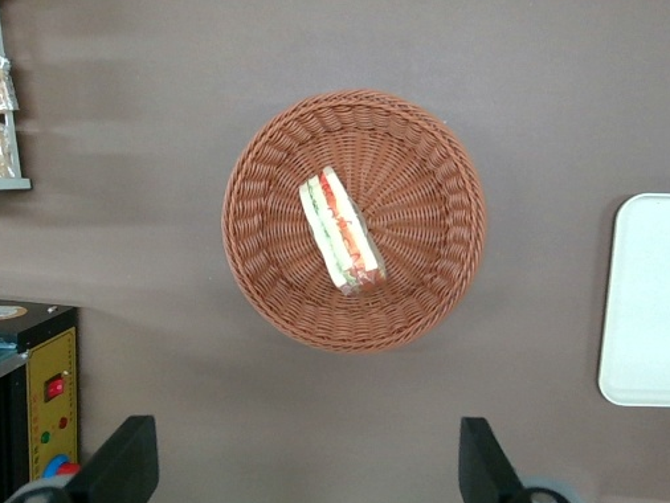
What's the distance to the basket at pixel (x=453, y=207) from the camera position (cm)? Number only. 59.3
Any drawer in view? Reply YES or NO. NO
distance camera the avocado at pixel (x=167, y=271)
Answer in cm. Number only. Not in the image
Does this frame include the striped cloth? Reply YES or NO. NO
